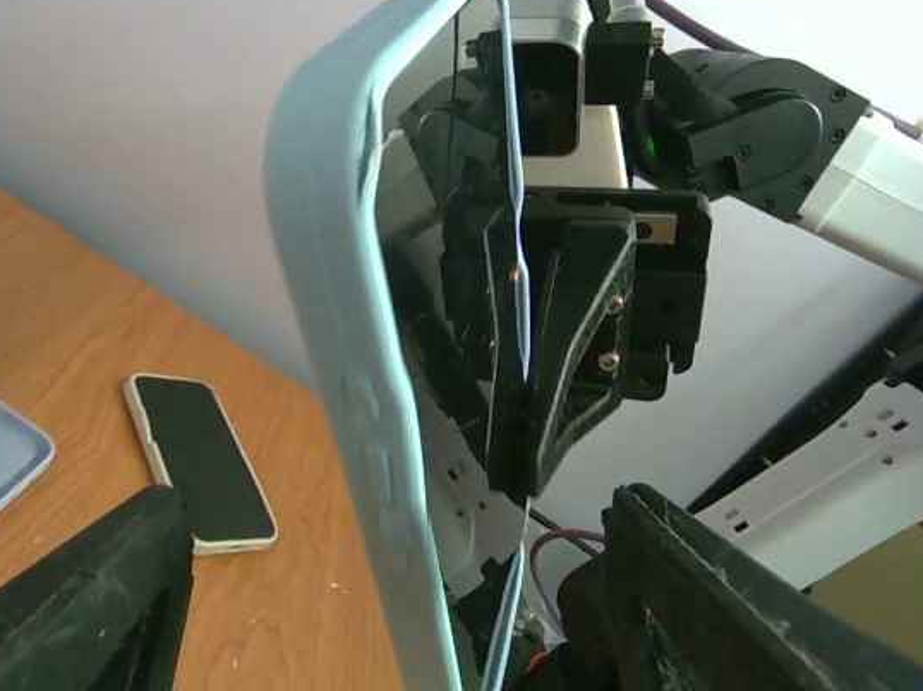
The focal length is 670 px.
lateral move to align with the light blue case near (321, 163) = left by 0.8 cm
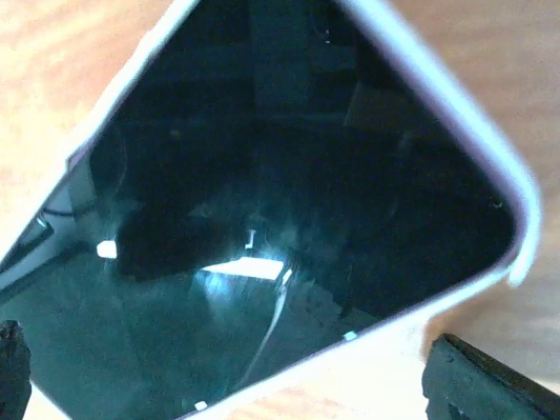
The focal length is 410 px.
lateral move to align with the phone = right by 1.1 cm
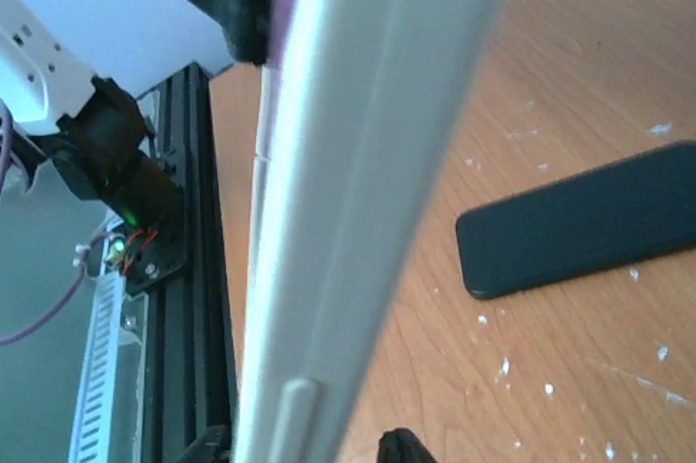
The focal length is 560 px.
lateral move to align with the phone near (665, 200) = right by 19.6 cm
